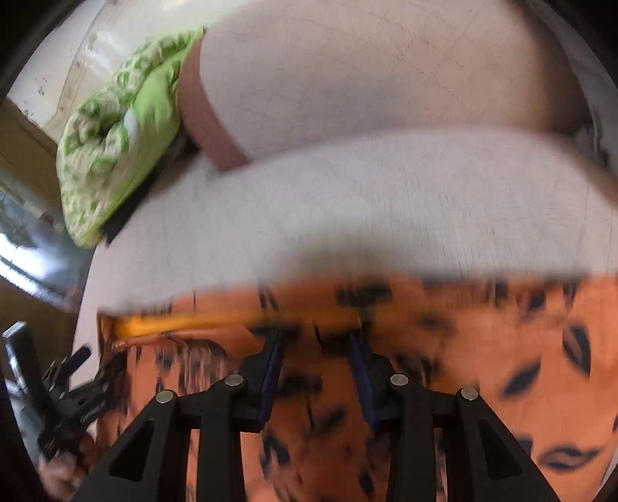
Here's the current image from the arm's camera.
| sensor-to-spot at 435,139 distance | 18 centimetres |
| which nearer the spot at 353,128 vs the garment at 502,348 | the garment at 502,348 |
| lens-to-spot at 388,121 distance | 19 centimetres |
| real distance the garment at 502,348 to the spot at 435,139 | 19 centimetres |
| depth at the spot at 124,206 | 34 centimetres |
